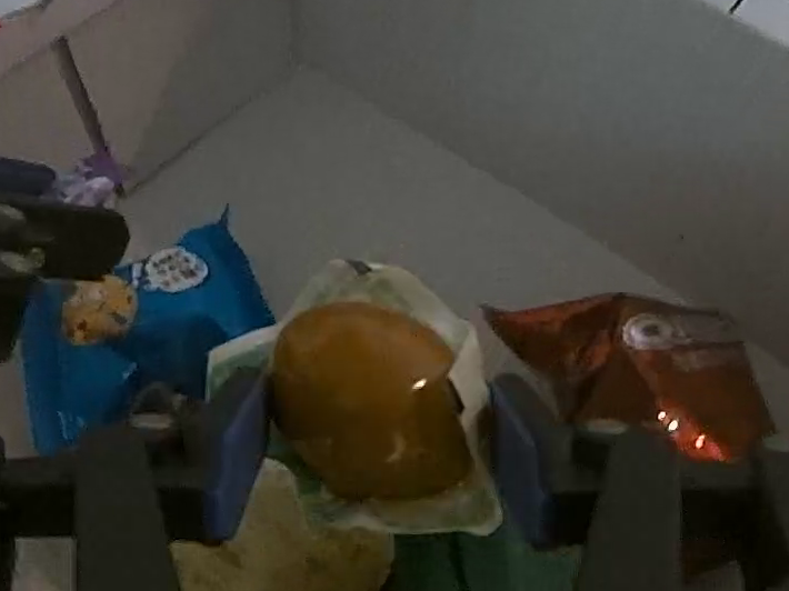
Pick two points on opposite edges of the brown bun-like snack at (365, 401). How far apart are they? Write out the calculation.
Actual size ~ 3.4 cm
Opposite edges: (347, 301), (383, 499)
Apparent size = sqrt((383 - 347)**2 + (499 - 301)**2) = 201 px
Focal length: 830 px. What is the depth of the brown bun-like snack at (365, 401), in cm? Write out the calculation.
Distance = focal length * actual size / apparent size = 830 * 3.4 / 201 = 14.0 cm
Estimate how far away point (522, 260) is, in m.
0.282
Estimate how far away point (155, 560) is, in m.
0.066
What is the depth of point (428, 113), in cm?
31.1
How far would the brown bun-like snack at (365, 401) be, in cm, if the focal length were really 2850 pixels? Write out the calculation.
Distance = focal length * actual size / apparent size = 2850 * 3.4 / 201 = 48.2 cm
